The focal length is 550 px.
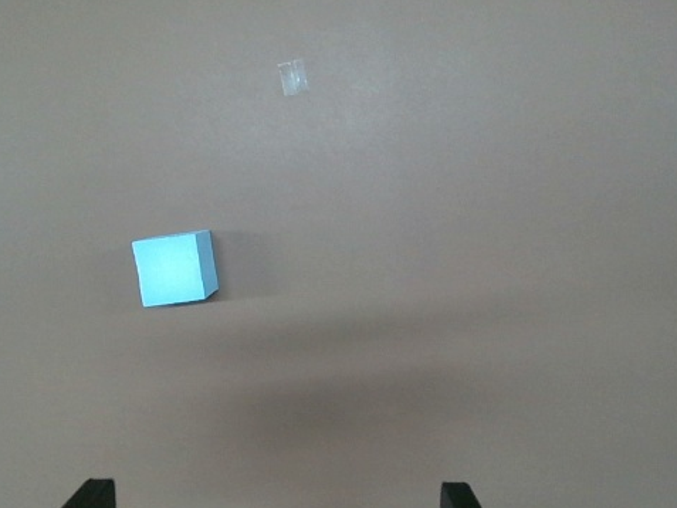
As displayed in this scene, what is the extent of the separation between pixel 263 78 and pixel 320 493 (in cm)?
43.3

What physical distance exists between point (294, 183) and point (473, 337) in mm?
237

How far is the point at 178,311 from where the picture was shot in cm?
55.8

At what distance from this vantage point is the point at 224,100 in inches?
20.84

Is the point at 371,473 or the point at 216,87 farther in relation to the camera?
the point at 371,473

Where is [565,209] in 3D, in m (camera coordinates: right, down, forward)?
(0.219, -0.042, 0.542)

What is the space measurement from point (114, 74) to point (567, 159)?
44.0 centimetres

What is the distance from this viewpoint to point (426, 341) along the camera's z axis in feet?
1.840

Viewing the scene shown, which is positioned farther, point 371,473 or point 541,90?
point 371,473

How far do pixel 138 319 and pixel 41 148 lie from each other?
19.5 centimetres

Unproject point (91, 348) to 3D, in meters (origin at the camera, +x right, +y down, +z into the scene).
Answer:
(-0.261, 0.100, 0.564)

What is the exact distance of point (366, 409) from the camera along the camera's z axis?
0.571 metres

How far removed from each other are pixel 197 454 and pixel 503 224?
399mm

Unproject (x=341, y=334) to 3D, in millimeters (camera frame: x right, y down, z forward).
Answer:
(3, 82, 561)

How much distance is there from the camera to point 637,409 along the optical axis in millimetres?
570

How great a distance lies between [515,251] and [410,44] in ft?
0.726

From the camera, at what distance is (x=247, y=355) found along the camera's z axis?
0.564m

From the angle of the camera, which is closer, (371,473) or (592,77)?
(592,77)

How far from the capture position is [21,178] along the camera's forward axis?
0.540 m

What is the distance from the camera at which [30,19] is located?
520mm

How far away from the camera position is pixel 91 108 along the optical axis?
531 millimetres
